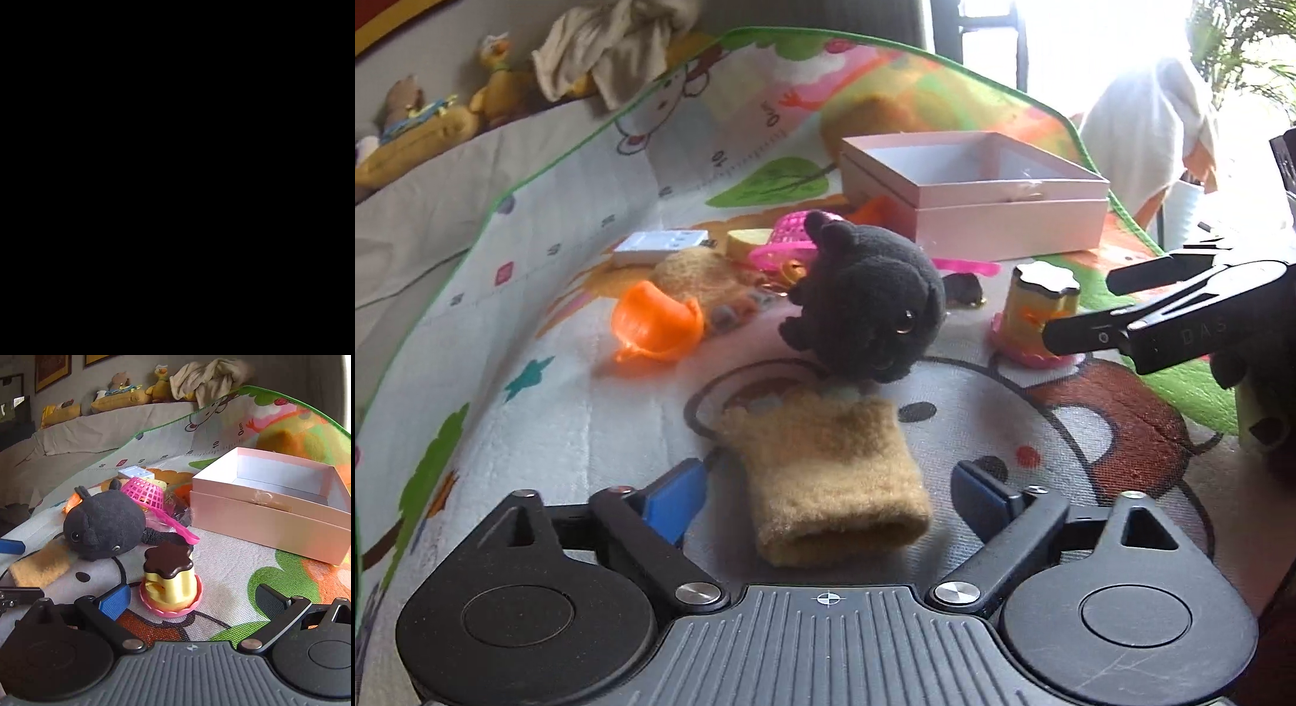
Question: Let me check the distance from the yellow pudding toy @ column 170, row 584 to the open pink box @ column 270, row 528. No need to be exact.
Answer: I'd say 132 mm.

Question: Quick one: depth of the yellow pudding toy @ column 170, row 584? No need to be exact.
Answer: Its depth is about 138 mm.

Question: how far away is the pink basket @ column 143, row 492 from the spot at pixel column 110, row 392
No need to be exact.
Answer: That's roughly 1360 mm.

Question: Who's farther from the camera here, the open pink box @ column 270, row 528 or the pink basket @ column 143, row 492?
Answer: The pink basket, I'd say.

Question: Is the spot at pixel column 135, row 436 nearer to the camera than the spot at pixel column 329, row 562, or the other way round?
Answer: That's the spot at pixel column 329, row 562.

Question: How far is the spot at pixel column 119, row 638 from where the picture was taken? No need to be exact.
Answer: Estimated at 58 mm.

